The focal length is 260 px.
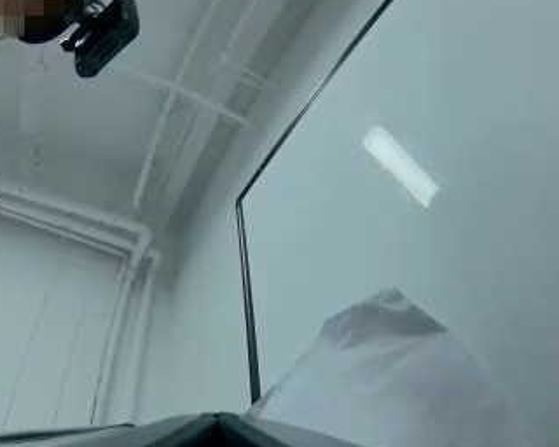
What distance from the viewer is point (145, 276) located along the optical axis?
2094 mm

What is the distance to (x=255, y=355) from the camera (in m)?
0.31

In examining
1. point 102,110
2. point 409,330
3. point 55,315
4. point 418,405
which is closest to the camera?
point 418,405

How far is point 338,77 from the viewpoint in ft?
1.42

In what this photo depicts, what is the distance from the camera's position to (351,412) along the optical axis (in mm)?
173

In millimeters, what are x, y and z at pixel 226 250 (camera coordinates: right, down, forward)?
(-288, 144, 1428)

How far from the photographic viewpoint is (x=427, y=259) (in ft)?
0.65

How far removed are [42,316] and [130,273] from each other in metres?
0.80

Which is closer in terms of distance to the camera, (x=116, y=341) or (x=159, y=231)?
(x=116, y=341)

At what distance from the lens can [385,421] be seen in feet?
0.49

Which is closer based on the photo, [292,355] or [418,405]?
[418,405]

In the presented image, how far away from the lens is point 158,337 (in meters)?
1.75

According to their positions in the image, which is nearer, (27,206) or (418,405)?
(418,405)

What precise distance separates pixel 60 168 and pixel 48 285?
138.1cm

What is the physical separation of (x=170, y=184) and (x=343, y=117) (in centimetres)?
229.1

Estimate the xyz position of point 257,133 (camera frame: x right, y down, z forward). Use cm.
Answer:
(-12.8, -59.1, 175.7)

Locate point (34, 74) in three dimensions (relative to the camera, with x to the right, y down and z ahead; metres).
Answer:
(-1.980, -1.465, 1.627)

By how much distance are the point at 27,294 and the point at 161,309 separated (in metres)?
1.10

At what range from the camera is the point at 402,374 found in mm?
157

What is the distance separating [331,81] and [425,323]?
41.4 centimetres

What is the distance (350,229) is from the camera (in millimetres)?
277

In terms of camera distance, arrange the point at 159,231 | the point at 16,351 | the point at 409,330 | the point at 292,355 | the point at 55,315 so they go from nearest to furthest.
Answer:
the point at 409,330
the point at 292,355
the point at 16,351
the point at 55,315
the point at 159,231

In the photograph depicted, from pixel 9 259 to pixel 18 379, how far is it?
1029 millimetres
